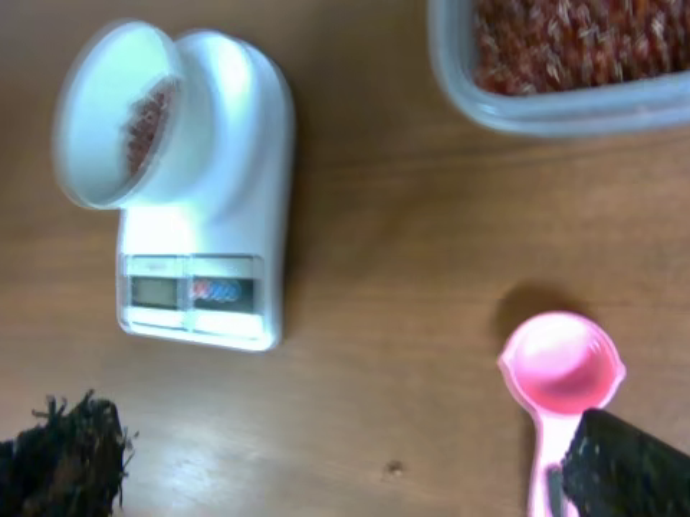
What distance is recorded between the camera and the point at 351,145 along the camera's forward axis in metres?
0.299

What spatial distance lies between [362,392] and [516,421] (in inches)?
3.43

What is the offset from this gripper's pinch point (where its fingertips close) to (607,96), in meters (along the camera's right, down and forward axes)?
(0.089, -0.090, 0.063)

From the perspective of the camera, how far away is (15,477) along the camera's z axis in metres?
0.068

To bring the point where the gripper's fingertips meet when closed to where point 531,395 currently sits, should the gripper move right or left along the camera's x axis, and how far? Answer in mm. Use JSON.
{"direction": "right", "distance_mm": 83}

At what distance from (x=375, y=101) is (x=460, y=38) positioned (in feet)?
0.328

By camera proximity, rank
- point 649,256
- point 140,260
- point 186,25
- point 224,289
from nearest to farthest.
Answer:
point 649,256, point 224,289, point 140,260, point 186,25

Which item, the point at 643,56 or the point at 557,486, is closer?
the point at 643,56

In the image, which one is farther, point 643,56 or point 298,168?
point 298,168

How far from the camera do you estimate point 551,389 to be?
209 millimetres

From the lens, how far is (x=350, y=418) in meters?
0.276

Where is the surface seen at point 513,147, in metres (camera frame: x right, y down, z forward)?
(0.089, -0.059, 0.245)

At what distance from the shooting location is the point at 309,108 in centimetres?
32.1

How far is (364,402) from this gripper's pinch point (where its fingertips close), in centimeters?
18.4

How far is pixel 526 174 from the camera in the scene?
23.9cm

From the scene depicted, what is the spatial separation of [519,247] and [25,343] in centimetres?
49.2

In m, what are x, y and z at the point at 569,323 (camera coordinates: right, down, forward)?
(0.100, 0.029, 0.205)

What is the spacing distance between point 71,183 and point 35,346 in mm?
247

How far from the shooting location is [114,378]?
0.398 m

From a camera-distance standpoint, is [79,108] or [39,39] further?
[39,39]

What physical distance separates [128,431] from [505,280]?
12.63 inches

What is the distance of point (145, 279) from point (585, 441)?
13.23 inches

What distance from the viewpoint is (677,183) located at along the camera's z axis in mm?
204

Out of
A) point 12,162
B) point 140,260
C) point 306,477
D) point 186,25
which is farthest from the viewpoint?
point 12,162

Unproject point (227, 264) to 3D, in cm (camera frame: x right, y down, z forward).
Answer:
(-7.8, 0.4, 31.3)

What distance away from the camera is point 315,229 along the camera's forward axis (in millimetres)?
306

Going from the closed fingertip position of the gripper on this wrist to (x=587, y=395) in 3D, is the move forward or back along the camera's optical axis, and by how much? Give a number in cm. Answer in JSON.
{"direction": "forward", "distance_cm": 10.7}
